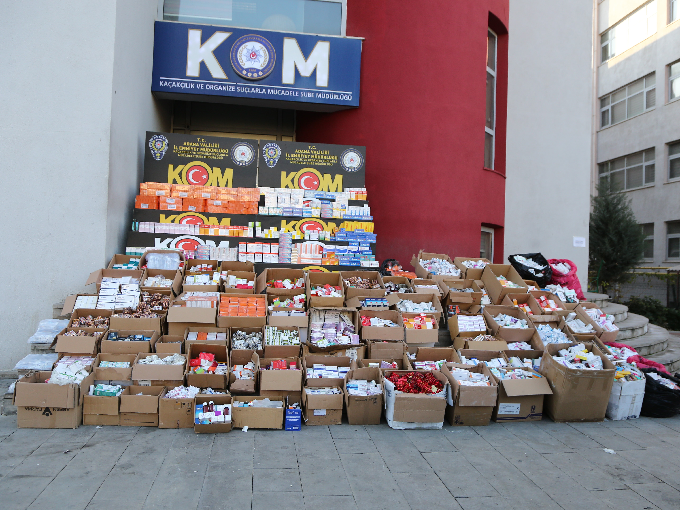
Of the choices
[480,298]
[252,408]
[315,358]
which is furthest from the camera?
[480,298]

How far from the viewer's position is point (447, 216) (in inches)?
368

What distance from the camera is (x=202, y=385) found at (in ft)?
15.5

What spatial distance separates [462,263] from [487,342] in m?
2.56

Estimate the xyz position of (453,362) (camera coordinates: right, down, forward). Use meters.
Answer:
(1.32, 1.24, 5.36)

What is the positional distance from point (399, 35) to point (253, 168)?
13.2 ft

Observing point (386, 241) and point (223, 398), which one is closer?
point (223, 398)

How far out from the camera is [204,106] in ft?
35.1

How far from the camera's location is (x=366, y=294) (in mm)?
6239

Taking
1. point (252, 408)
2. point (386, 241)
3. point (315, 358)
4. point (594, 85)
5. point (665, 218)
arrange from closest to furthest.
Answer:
point (252, 408), point (315, 358), point (386, 241), point (665, 218), point (594, 85)

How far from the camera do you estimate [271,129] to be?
10811 mm

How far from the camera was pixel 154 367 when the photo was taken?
4640 millimetres

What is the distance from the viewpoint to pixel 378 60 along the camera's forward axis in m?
9.24

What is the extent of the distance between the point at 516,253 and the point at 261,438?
915 centimetres

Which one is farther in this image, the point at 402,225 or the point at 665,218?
the point at 665,218

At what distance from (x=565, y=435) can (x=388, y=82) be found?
23.2 ft

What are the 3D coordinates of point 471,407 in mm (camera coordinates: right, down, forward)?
(1330, 1547, 4689)

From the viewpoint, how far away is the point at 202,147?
8128mm

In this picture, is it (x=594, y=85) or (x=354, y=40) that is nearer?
(x=354, y=40)

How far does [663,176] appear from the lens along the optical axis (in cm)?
1843

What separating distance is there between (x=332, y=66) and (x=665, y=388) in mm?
7544

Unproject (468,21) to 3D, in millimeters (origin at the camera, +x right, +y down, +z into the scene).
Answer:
(2650, -4809, 9535)

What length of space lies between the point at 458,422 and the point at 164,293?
12.6 ft
